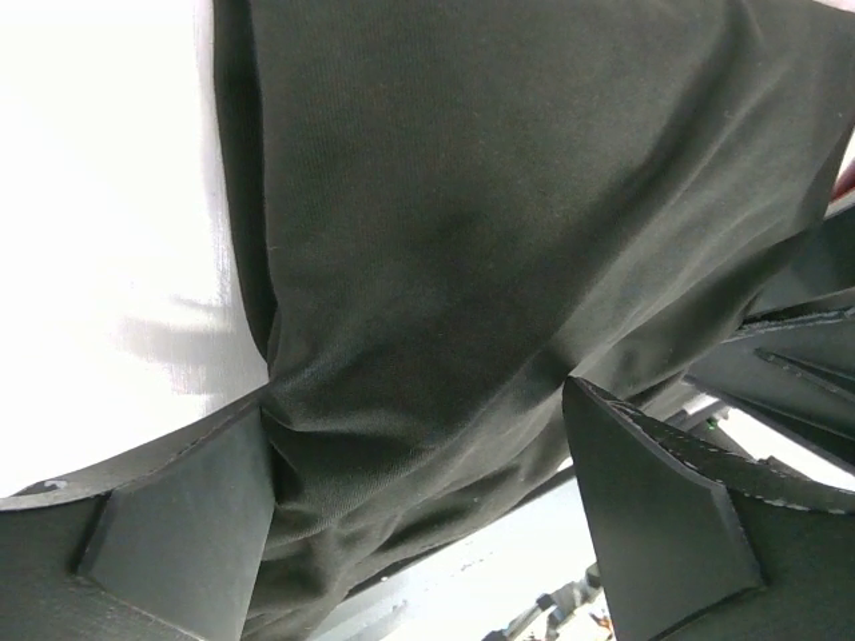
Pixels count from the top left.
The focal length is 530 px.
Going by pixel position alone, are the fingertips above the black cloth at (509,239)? No.
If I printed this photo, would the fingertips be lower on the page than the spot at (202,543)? No.
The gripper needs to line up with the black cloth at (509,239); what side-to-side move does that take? 2.0 centimetres to the right, approximately.
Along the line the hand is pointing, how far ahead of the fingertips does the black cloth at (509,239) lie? It's 0.9 centimetres.
